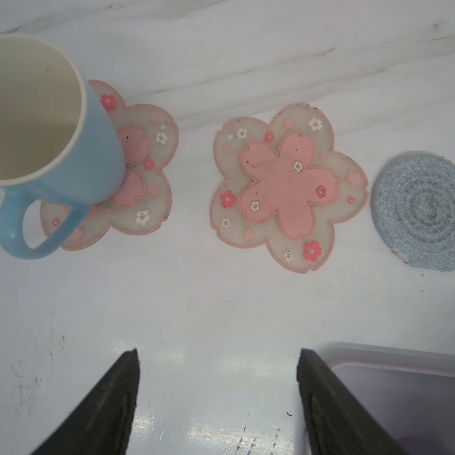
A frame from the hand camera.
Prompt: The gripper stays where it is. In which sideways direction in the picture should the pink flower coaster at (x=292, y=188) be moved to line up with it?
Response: left

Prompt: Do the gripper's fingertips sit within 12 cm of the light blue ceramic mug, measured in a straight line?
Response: no

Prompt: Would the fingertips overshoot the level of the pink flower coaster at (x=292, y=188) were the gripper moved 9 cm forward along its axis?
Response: no

